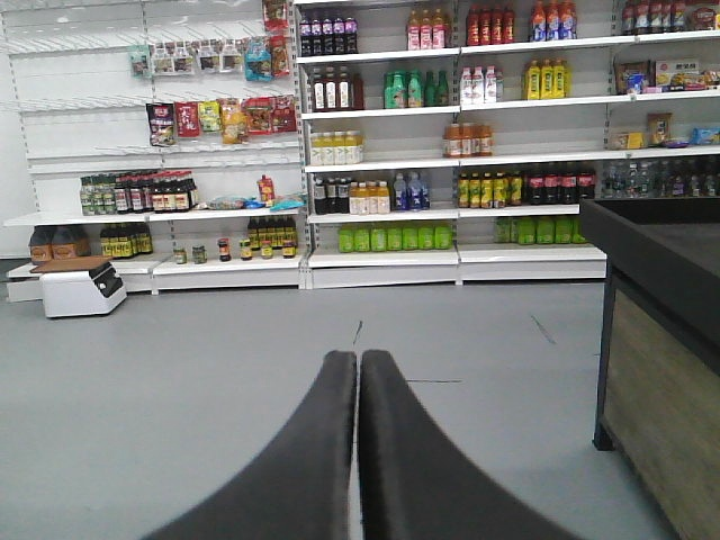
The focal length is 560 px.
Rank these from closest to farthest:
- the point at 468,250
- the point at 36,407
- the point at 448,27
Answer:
the point at 36,407 < the point at 448,27 < the point at 468,250

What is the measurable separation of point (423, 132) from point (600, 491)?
2.34m

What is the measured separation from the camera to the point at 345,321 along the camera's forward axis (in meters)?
2.74

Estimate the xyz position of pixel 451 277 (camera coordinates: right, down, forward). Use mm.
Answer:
(543, 141, 3182)

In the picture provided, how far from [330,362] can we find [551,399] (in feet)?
6.61

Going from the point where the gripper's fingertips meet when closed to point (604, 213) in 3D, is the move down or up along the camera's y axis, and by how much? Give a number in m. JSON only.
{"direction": "up", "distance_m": 0.127}

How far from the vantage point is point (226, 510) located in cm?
6.4

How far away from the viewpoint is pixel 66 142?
353.0cm

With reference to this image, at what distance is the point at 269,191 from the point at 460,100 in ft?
4.17

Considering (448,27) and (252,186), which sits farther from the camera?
(252,186)

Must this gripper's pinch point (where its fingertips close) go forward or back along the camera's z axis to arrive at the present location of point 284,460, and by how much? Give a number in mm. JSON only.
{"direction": "back", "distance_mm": 45}

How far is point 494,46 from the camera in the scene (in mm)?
2953

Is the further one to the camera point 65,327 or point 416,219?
point 416,219

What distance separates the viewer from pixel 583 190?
3176 mm

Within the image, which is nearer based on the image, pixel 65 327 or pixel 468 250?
pixel 65 327

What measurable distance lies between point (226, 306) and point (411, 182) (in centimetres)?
126.0

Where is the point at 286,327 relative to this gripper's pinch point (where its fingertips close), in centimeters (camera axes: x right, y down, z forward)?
(-33.8, 33.2, 255.9)

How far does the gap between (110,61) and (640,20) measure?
298.4 centimetres

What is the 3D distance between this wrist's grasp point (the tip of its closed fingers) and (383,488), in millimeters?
49

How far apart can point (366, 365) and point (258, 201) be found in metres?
3.31

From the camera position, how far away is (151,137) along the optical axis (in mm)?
3428

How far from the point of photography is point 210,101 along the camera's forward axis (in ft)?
11.10

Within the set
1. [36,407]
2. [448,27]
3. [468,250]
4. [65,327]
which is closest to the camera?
[36,407]

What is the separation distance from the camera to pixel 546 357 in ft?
7.41

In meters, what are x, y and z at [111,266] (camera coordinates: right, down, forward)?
(-1.389, 0.076, 3.193)

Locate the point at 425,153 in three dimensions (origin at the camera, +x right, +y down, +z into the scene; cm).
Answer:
(42.2, -60.7, 340.5)

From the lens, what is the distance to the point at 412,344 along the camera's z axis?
2.43 meters
